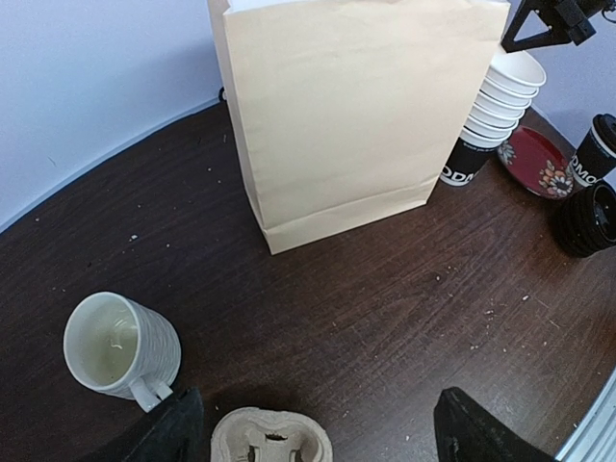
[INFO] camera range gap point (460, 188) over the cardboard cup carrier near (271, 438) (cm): 15
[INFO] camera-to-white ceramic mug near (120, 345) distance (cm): 30
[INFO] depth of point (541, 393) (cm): 29
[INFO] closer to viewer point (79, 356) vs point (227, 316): point (79, 356)
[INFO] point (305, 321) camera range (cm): 33
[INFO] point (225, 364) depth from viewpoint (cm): 31
